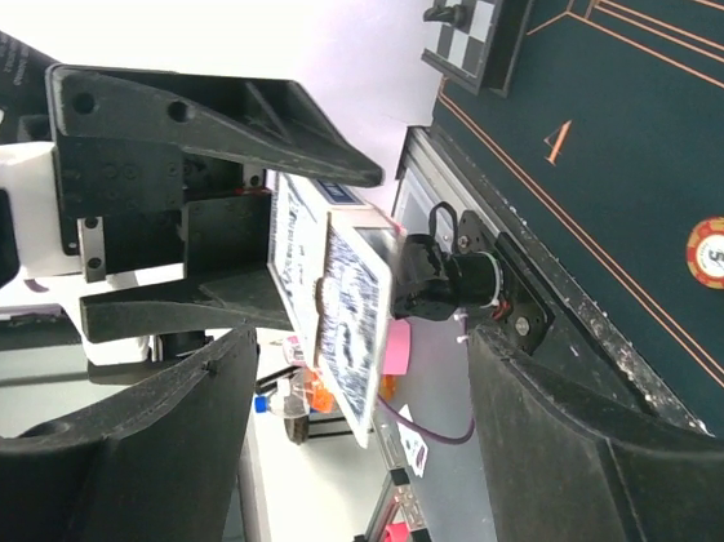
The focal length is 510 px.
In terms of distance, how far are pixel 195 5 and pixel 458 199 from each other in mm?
398

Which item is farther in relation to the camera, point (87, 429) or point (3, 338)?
point (3, 338)

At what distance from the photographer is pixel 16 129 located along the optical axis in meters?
0.246

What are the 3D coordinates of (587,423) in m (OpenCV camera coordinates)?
(0.035, 0.023, 0.077)

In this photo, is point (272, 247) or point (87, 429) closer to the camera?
point (87, 429)

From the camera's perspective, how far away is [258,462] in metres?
2.347

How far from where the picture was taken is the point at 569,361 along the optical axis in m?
0.482

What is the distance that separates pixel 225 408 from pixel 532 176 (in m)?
0.471

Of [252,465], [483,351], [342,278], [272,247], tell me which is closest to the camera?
[483,351]

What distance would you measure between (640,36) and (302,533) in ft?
7.324

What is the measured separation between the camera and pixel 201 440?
0.327 ft

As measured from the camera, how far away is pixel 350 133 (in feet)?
2.528

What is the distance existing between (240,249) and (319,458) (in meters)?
2.324

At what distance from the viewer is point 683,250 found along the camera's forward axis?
0.360 metres

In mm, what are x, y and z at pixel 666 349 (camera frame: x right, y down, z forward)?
(230, 59, 377)

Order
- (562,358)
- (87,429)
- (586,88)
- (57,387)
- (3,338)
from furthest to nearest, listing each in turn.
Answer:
(57,387), (3,338), (562,358), (586,88), (87,429)

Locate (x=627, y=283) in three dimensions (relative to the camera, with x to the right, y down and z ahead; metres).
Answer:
(0.217, 0.010, 0.409)

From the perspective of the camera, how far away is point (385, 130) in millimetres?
786

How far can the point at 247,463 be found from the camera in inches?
91.97

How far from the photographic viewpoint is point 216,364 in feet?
0.360

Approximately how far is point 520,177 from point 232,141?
410 mm

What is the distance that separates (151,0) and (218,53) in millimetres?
92

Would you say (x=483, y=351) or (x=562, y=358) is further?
(x=562, y=358)
